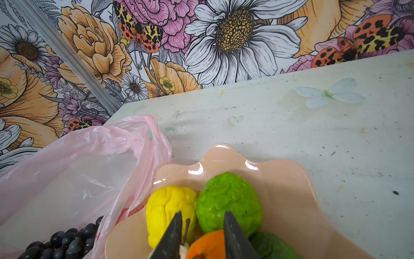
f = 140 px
Prompt: If the jaws kept going straight ahead, would they pass within 5 cm of the orange @ [208, 244]?
(a) No
(b) Yes
Response: b

Prompt: Is the dish @ [290, 190] less than 25 cm from where the fingers end?
(a) Yes
(b) No
Response: a

Prompt: How far is the orange @ [208, 244] from where the picture was taken?
(a) 7.1 cm
(b) 10.8 cm
(c) 4.7 cm
Response: b

